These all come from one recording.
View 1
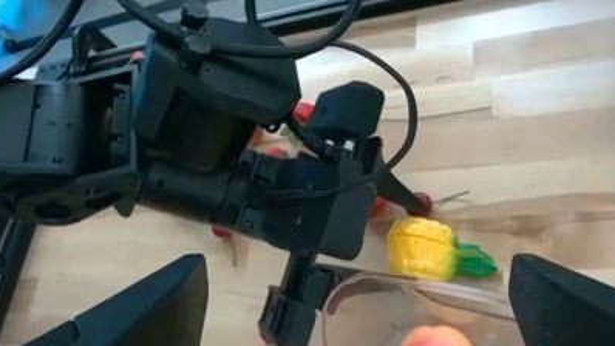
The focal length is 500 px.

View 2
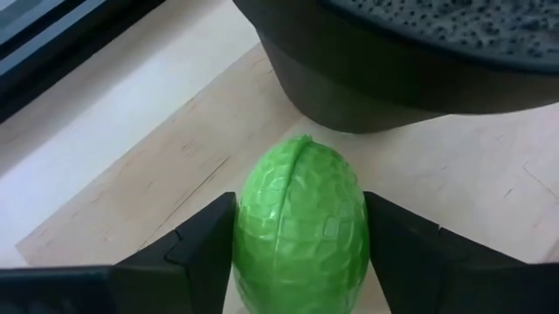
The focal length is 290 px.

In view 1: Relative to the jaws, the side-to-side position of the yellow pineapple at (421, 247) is 5.9 centimetres to the right.
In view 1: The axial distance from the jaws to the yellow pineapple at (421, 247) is 23.6 centimetres.
